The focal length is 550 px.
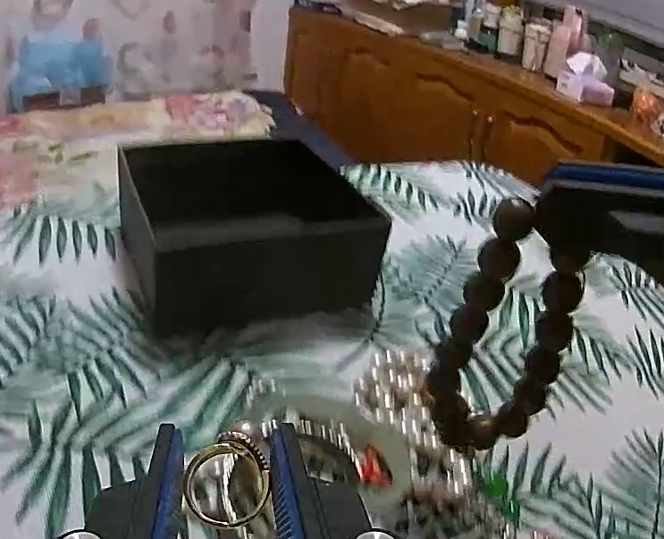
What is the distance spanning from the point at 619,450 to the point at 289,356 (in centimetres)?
19.1

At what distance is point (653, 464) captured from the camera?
0.256 meters

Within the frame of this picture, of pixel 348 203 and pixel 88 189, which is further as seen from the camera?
pixel 88 189

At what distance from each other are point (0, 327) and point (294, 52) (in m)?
2.246

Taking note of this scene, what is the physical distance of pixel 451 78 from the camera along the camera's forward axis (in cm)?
160.7

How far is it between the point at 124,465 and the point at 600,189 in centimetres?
19.7

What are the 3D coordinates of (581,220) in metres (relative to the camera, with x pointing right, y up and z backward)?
(0.066, 0.013, -0.135)

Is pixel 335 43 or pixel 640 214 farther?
pixel 335 43

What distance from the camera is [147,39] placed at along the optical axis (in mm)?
1943

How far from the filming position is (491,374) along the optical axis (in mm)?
294

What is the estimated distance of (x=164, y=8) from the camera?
191.4cm

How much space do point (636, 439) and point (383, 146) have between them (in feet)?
5.690

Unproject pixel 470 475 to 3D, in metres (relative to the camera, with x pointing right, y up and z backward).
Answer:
(0.063, -0.087, -0.223)

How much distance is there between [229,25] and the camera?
207.4 cm

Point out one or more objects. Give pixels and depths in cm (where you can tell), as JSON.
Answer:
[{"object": "wooden cabinet", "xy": [453, 98], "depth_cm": 161.4}, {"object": "bed", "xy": [497, 341]}, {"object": "gold ring", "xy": [223, 486]}, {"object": "open black box", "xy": [250, 231]}]

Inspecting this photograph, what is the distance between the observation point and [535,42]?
161.7cm

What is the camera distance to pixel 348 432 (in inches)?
9.24

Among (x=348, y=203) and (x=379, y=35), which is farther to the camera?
(x=379, y=35)
